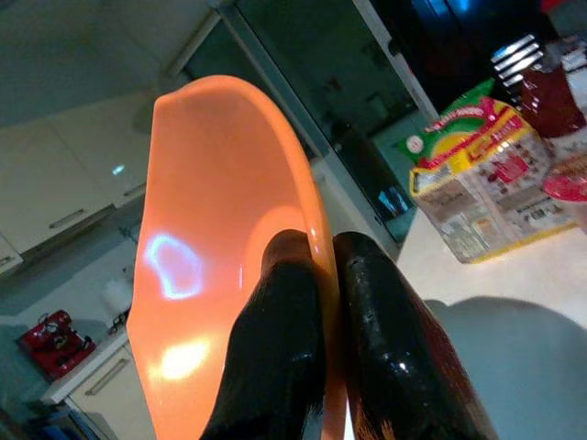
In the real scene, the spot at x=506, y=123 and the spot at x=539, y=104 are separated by 1.3 in, point to point.
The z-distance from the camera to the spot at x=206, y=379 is 7.8 in.
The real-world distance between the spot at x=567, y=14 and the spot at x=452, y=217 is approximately 9.6 in.
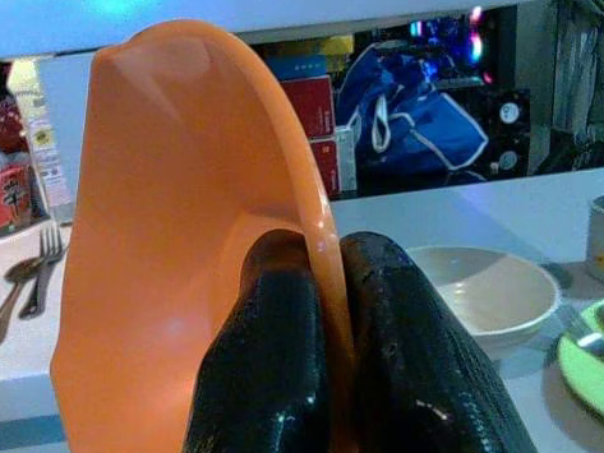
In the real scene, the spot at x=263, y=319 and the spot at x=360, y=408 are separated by 0.7 in, point to point.
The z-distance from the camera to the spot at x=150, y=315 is 8.3 in.
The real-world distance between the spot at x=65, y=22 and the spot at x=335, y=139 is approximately 23.8 in.
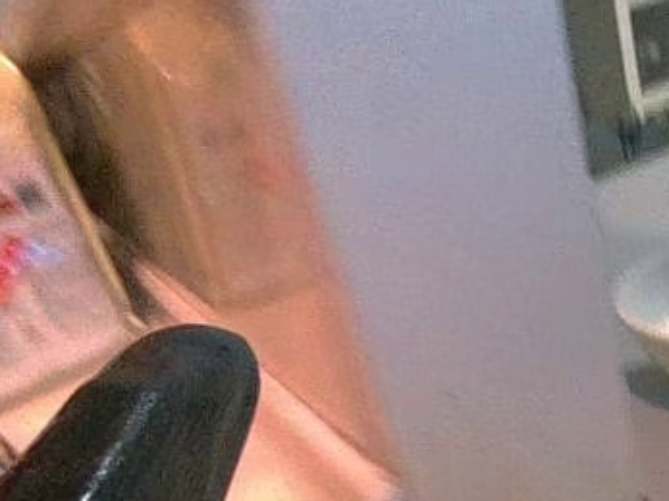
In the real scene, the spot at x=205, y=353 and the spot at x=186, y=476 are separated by 0.6 in, point to point.
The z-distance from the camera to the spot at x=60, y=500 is 2.6 in.
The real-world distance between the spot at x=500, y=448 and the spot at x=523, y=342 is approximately 1.5 in.
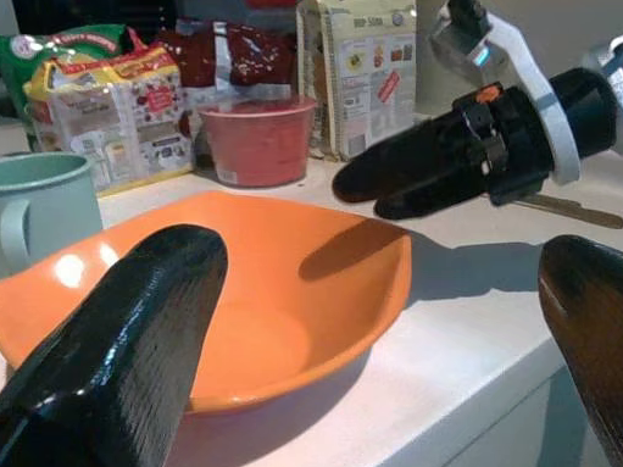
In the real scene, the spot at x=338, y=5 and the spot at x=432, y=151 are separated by 15.0 in, point to point.
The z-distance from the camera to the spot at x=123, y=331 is 2.6 in.
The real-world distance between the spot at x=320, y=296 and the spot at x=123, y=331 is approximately 9.2 in.
